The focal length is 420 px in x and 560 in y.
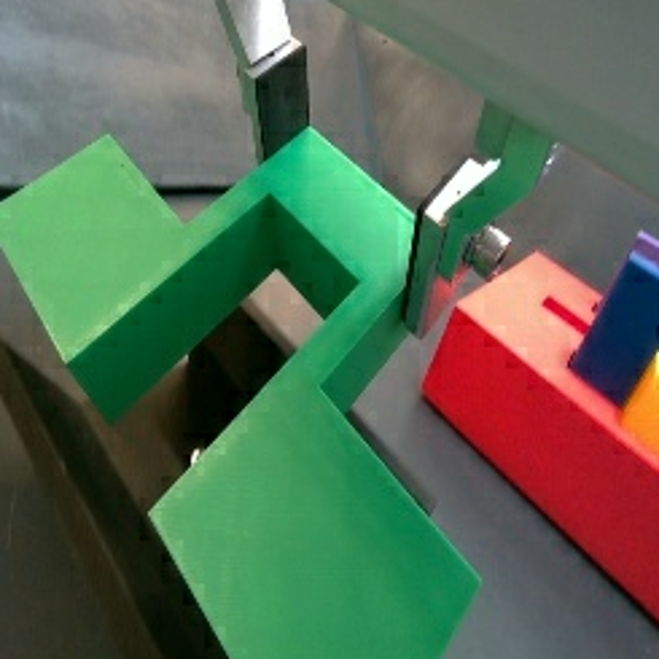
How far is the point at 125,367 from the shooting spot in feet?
0.398

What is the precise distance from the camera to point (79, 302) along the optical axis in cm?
11.3

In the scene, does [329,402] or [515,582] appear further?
[515,582]

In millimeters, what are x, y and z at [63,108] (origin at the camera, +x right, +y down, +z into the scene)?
(-177, -110, 274)

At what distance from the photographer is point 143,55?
12.83 inches

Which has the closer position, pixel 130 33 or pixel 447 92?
pixel 130 33

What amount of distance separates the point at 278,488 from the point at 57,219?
0.311ft

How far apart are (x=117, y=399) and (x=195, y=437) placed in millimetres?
53

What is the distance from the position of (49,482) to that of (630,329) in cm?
26.3

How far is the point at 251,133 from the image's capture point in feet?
1.317

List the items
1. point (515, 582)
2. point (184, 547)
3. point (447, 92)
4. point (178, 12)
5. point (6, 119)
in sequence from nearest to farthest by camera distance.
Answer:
point (184, 547)
point (515, 582)
point (6, 119)
point (178, 12)
point (447, 92)

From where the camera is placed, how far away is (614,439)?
20.8 centimetres

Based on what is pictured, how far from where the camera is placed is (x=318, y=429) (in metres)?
0.099

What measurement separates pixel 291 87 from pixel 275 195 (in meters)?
0.027

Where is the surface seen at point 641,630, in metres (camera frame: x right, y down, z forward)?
(0.152, 0.110, 0.205)

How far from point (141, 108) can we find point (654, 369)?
35.6 centimetres

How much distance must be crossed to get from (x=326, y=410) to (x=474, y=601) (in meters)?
0.125

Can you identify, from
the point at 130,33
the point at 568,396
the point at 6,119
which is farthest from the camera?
the point at 130,33

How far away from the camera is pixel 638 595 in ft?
0.697

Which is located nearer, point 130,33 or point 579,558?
point 579,558

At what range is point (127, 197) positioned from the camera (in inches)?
5.15

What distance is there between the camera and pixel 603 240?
1.493 feet

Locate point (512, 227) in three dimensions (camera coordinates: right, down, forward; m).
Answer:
(0.221, -0.093, 0.506)
